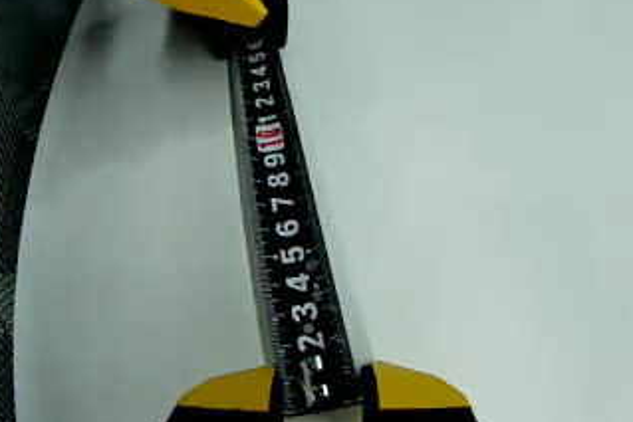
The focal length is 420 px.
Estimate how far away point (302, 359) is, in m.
0.107
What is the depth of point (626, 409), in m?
0.100
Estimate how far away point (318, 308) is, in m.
0.119
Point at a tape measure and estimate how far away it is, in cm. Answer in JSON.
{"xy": [300, 310], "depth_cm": 11.8}
